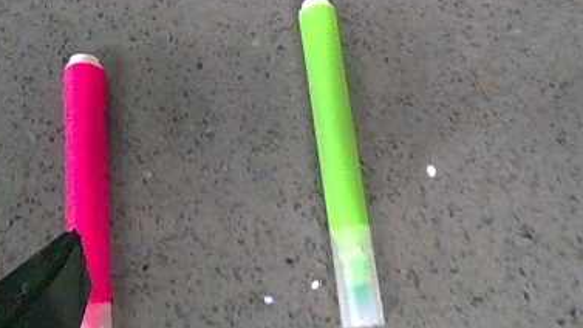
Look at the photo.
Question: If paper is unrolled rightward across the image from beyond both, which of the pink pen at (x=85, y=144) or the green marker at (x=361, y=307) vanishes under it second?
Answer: the green marker

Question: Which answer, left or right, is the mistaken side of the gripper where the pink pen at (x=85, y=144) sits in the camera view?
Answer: right

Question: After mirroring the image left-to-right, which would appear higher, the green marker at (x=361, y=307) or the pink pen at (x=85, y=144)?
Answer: the pink pen

